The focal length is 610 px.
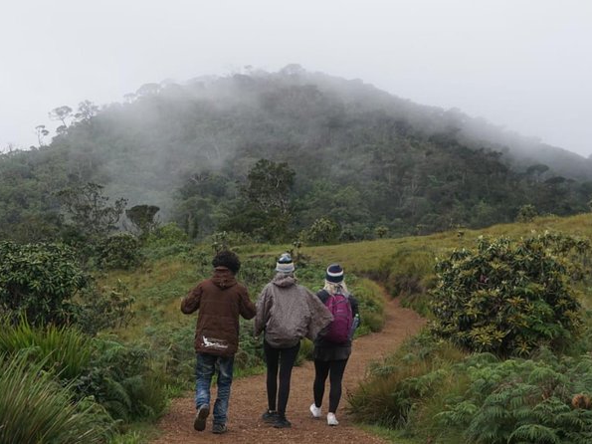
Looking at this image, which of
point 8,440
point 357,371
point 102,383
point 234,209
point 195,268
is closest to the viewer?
point 8,440

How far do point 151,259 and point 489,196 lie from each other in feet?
164

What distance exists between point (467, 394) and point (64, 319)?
638 cm

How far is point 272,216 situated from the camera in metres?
49.5

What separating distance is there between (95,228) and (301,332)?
47.2m

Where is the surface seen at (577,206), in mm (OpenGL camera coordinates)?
(30362, 1661, -65401)

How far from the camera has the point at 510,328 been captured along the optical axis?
24.2ft

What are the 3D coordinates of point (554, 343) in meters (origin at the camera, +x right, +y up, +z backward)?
(3.22, -1.52, -7.56)

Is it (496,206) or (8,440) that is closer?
(8,440)

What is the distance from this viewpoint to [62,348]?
5.54m

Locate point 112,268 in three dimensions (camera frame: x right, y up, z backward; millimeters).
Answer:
(-9292, -2349, -30859)

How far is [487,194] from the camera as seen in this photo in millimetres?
72926

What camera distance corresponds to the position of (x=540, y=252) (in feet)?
26.7

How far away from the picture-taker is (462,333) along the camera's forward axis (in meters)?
7.84

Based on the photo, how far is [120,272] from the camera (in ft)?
99.4

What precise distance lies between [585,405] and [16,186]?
277 feet

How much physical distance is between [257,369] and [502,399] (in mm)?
5707

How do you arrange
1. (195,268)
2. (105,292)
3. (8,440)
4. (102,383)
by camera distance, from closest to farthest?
(8,440)
(102,383)
(105,292)
(195,268)

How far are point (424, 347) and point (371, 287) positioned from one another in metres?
12.1

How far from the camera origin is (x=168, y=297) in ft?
67.8

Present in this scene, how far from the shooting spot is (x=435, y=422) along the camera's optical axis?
18.1ft

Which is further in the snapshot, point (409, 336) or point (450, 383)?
point (409, 336)

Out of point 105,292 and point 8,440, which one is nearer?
point 8,440
